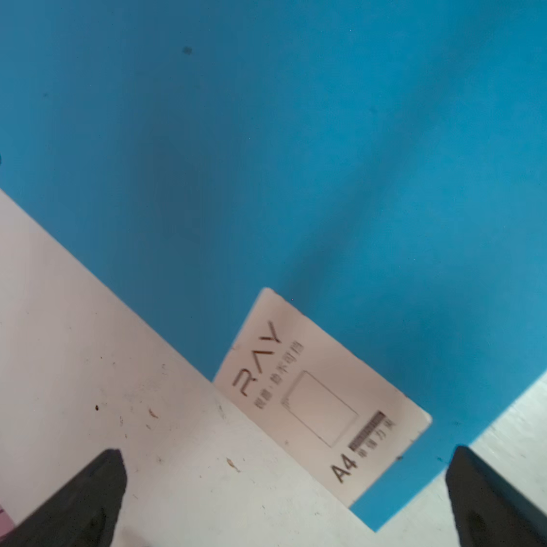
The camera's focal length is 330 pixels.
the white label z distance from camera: 14.9cm
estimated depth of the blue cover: 10.7cm
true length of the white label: 9.2cm
